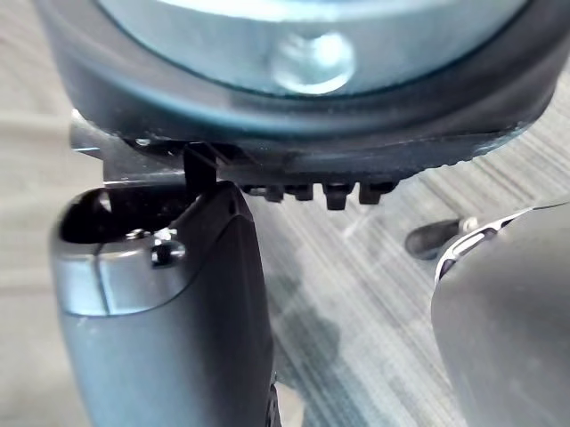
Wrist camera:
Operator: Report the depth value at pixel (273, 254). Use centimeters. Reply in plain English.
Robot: The distance from the camera to pixel (273, 254) is 64.1 cm.
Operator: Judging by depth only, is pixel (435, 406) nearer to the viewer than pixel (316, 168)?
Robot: no
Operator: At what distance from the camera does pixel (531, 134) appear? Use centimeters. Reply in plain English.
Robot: From where the picture was taken, pixel (531, 134) is about 50.1 cm away.
